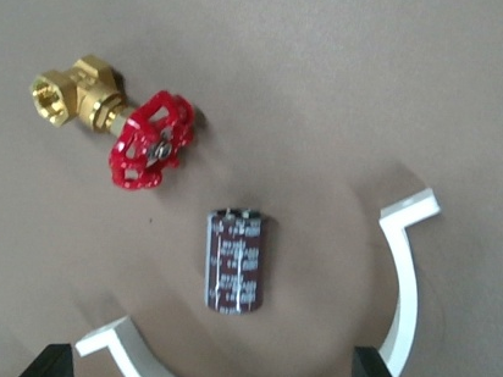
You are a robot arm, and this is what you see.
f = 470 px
**Using column numbers that increase to the right, is the column of the red handwheel located at <161, 150> the smaller number compared with the dark electrolytic capacitor located at <239, 259>?
1: no 2: yes**
2: yes

**If the image were rotated 90 degrees counterclockwise, would the red handwheel located at <161, 150> be below or above the dark electrolytic capacitor located at <239, 259>?
1: below 2: above**
1: below

**Working up from the photo's lower edge, would the dark electrolytic capacitor located at <239, 259> be met later than the red handwheel located at <161, 150>?
1: yes 2: no**
2: no

